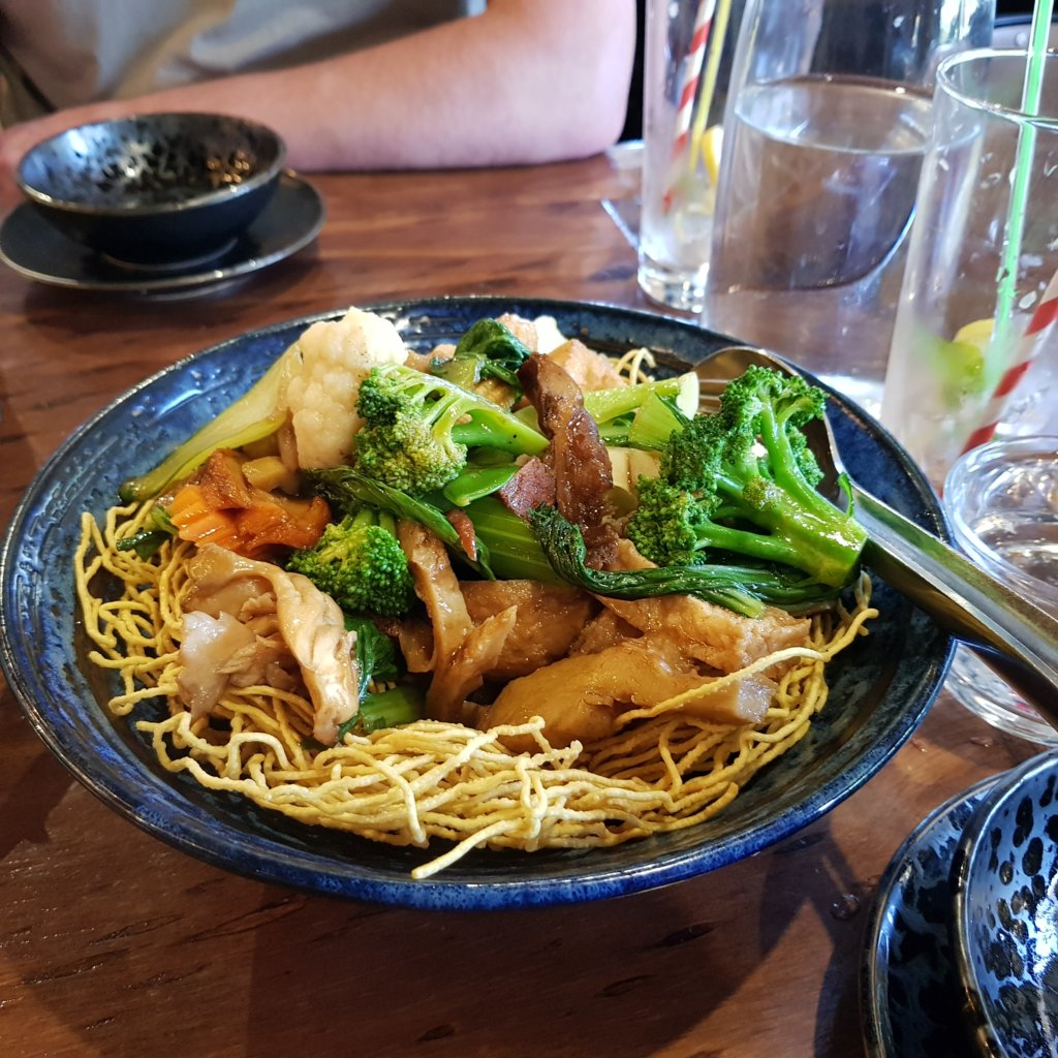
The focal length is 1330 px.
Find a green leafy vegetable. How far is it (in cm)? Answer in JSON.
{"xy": [485, 355], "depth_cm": 40.4}
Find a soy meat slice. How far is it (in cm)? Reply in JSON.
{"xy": [620, 689], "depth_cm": 34.2}
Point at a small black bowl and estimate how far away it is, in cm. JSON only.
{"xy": [156, 185], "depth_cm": 62.6}
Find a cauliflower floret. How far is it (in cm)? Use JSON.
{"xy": [336, 382], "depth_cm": 37.6}
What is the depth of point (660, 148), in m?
0.566
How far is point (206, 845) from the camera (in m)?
0.288
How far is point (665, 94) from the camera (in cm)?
54.3
